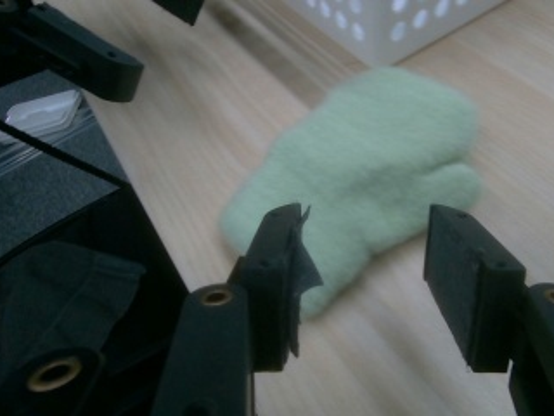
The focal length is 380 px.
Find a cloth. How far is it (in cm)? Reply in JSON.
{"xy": [367, 162], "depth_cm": 14.3}
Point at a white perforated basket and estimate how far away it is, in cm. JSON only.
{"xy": [383, 30], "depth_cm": 18.3}
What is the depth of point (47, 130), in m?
1.070
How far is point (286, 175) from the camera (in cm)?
15.0
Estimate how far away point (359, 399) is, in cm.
12.7
